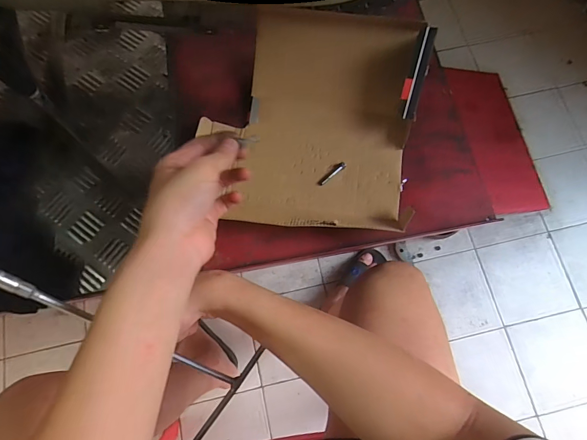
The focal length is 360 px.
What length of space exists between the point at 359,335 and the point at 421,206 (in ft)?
0.677

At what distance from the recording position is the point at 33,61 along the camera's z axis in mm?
513

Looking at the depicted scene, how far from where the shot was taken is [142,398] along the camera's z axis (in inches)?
9.37

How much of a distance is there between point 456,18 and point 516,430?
1.070 m

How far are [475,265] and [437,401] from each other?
69.3 cm

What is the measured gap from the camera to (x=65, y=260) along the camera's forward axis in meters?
0.443

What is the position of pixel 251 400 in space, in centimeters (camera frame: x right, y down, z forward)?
(-9.7, 41.6, 82.2)

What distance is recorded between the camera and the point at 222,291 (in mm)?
303

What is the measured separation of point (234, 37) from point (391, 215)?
0.342 m

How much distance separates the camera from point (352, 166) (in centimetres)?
46.7

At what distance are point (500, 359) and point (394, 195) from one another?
0.608 metres

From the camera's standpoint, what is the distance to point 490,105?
95.6 cm

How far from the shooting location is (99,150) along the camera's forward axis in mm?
479

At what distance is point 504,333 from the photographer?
0.829 meters

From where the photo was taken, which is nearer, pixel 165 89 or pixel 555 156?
pixel 165 89

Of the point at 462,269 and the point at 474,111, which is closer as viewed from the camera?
the point at 462,269

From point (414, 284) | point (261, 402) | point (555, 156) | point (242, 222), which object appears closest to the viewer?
point (414, 284)

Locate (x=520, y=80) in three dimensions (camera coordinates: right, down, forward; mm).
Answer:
(650, -399, 1021)

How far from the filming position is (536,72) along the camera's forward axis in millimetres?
1005

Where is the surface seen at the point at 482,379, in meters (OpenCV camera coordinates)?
(0.432, 0.364, 0.815)

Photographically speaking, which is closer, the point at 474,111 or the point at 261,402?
the point at 261,402

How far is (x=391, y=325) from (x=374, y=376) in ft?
0.246

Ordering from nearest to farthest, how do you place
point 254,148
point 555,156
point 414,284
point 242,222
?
point 414,284, point 242,222, point 254,148, point 555,156
